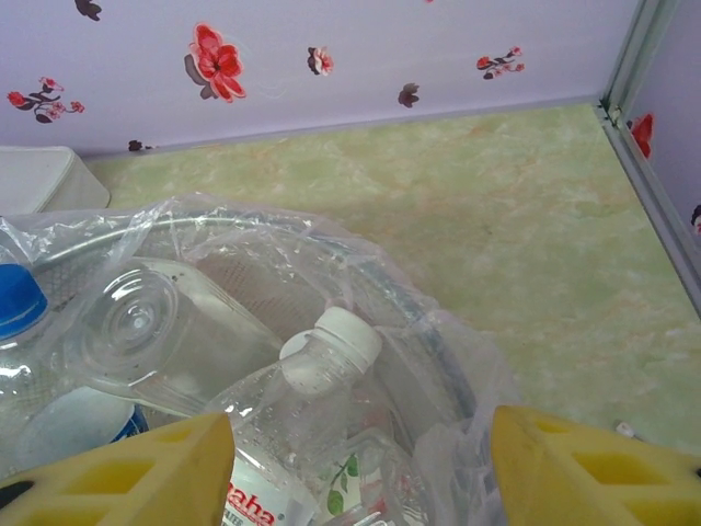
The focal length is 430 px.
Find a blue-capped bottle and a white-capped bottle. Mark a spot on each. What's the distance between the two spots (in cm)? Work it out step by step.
Blue-capped bottle: at (15, 301), depth: about 17.5 cm
White-capped bottle: at (328, 351), depth: about 18.6 cm
Offset in the image plane: about 13.1 cm
Depth offset = 18.6 - 17.5 = 1.1 cm
Straight-line distance = sqrt(offset in the image plane^2 + depth offset^2) = sqrt(13.1^2 + 1.1^2) = 13.1 cm
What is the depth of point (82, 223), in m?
0.214
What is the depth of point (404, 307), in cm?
16.3
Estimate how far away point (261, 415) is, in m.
0.168
